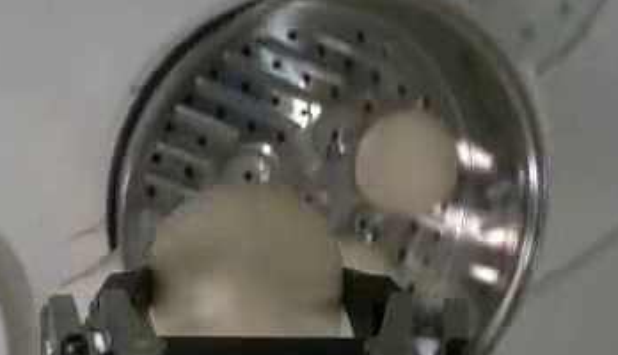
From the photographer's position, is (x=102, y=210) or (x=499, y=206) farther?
(x=102, y=210)

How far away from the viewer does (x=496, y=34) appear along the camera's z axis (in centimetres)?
65.7

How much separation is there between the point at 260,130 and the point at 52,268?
26.0cm

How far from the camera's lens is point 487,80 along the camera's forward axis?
414mm

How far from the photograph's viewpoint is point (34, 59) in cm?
46.8

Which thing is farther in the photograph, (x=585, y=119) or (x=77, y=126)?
(x=585, y=119)

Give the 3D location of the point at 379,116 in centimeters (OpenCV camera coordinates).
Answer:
(4.7, -4.3, 41.6)

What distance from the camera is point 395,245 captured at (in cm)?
43.9

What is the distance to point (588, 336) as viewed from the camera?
0.64 metres

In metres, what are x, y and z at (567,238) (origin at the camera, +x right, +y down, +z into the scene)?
(0.305, 0.072, 0.756)

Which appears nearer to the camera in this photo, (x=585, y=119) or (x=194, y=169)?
(x=194, y=169)

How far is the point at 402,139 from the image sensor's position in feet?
1.36

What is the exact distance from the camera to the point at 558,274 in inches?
28.71

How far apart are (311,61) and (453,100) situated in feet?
0.37

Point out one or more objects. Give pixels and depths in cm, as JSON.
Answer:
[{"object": "perforated steel steamer", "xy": [231, 109], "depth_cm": 37.5}]

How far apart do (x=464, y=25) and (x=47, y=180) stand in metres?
0.36

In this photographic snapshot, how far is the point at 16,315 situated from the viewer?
0.50 metres

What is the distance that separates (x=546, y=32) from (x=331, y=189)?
0.40 meters
